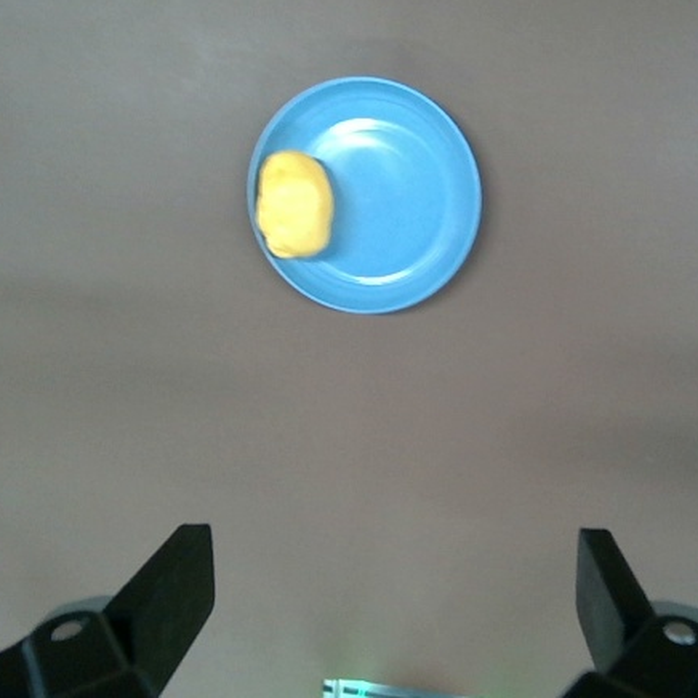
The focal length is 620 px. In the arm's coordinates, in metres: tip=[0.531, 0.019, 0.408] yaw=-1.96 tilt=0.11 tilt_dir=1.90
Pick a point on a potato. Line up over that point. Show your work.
Potato: at (295, 207)
Going straight down, the gripper lands at: (465, 296)
Gap right in the picture ≈ -0.137 m
Gap up in the picture ≈ 0.082 m
Picture right, in the arm's axes = (cos(yaw), sin(yaw)) = (cos(-1.96), sin(-1.96)) = (-0.379, -0.925)
Picture up, in the arm's axes = (-sin(yaw), cos(yaw)) = (0.925, -0.379)
Move = gap right × picture right + gap up × picture up = -0.137 × (-0.379, -0.925) + 0.082 × (0.925, -0.379) = (0.128, 0.096) m
Goal = tip + move = (0.531, 0.019) + (0.128, 0.096) = (0.659, 0.115) m
Distance to move = √(0.128² + 0.096²) = 0.160 m
Lined up before the move (within 0.02 m)? 0.160 ≥ 0.02, so no
